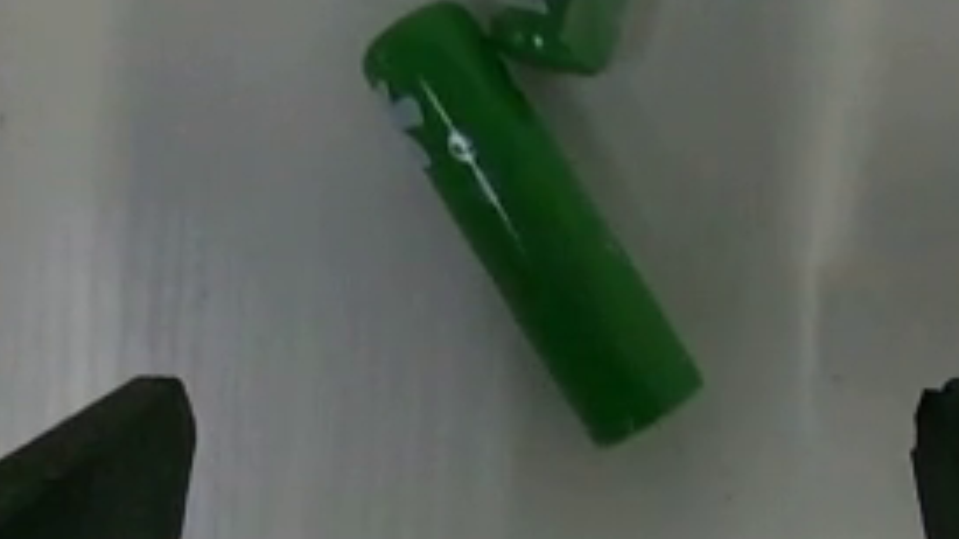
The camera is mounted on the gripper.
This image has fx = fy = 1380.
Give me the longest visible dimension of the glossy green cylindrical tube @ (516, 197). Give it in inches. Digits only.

2.6

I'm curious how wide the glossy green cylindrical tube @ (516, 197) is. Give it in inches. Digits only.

0.7

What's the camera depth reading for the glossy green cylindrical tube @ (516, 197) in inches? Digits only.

7.6

